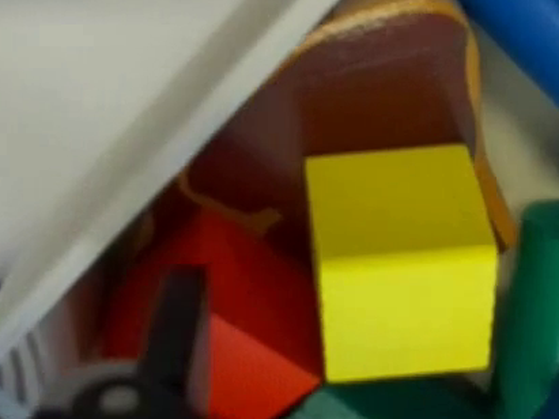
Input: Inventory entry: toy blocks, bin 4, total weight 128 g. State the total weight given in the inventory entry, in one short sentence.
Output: The total weight is 128 g.
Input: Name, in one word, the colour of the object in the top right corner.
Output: Blue
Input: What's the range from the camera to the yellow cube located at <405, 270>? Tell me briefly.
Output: Looking through the camera, the yellow cube located at <405, 270> is about 166 millimeters away.
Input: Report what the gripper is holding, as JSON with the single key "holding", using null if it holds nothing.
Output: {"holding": null}
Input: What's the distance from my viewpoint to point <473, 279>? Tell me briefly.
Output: Along the camera's viewing axis, point <473, 279> is 167 millimeters out.
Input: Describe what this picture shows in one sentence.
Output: A close-up of a yellow cube and a red block among green pieces, with a dark reddish-brown object with a tan edge behind them and a white surface at the upper left.
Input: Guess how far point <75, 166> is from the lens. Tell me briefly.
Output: Point <75, 166> is at a depth of 217 millimeters.
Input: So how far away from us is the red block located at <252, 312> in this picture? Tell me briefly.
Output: In this image, the depth of the red block located at <252, 312> is roughly 180 millimeters.
